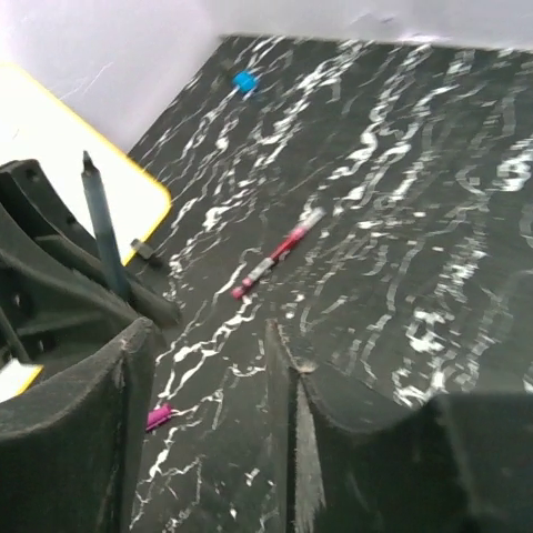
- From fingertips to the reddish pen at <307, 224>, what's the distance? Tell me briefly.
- 425 millimetres from the fingertips.
